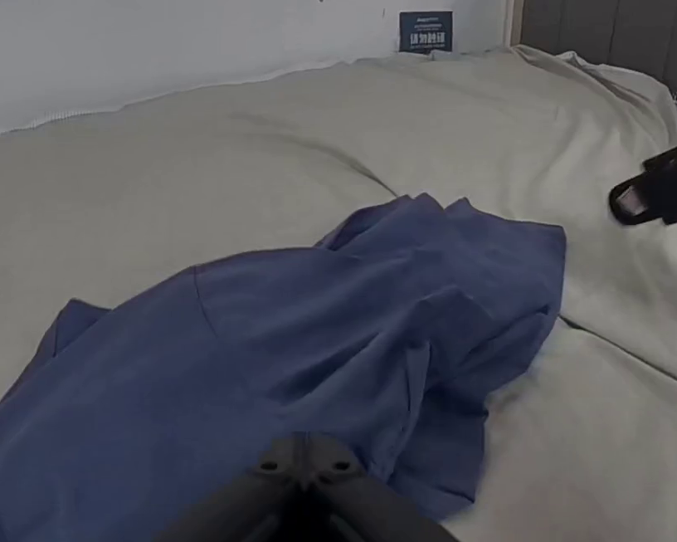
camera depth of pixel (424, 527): 7.3 centimetres
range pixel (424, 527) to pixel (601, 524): 23.1 centimetres
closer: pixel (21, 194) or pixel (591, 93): Pixel (21, 194)
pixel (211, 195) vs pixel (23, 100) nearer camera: Pixel (211, 195)
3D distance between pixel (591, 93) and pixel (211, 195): 76.3 centimetres
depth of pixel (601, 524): 22.5 centimetres
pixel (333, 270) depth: 35.4 centimetres
